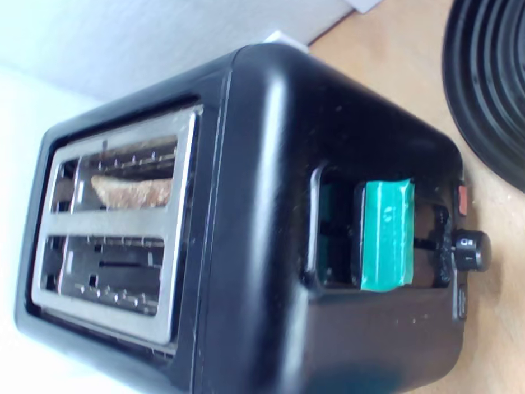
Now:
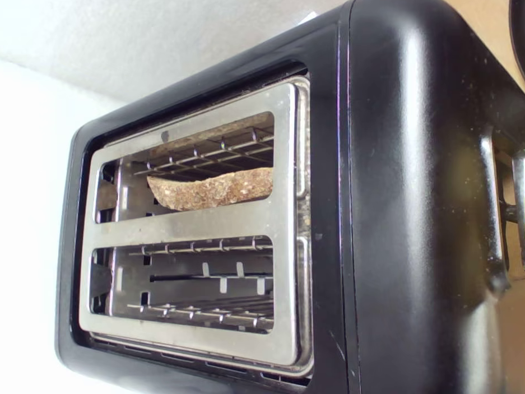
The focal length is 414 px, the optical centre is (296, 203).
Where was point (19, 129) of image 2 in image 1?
[4, 124]
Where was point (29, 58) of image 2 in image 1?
[18, 60]
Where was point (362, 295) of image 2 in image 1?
[216, 294]
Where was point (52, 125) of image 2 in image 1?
[35, 121]
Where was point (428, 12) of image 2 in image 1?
[291, 69]
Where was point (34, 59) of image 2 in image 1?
[22, 61]
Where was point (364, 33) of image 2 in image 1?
[241, 81]
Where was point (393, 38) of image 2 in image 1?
[259, 89]
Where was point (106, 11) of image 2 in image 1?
[87, 22]
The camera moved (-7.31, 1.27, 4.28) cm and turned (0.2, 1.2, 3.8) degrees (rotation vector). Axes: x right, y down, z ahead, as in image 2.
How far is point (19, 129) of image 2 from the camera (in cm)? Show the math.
In image 1: (4, 124)
Lens distortion: small
Corrected for the turn = (4, 124) rotated by (-0.2, -1.2, -3.8) degrees = (-14, 144)
Parallax in x = -14 - 19 = -33 px
Pixels from centre = -14 - 296 = -310 px
Depth = (focal length × move right - pixels from centre × move ahead) / parallax = (414 × (-7.31) - (-310) × 4.28) / (-33) = (-3026.34 - (-1326.8)) / (-33) = -1699.54 / (-33) = 51.5 cm
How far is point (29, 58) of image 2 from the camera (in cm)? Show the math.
In image 1: (18, 60)
Lens distortion: small
Corrected for the turn = (18, 60) rotated by (-0.2, -1.2, -3.8) degrees = (-3, 79)
Parallax in x = -3 - 29 = -32 px
Pixels from centre = -3 - 296 = -299 px
Depth = (focal length × move right - pixels from centre × move ahead) / parallax = (414 × (-7.31) - (-299) × 4.28) / (-32) = (-3026.34 - (-1279.72)) / (-32) = -1746.62 / (-32) = 54.6 cm
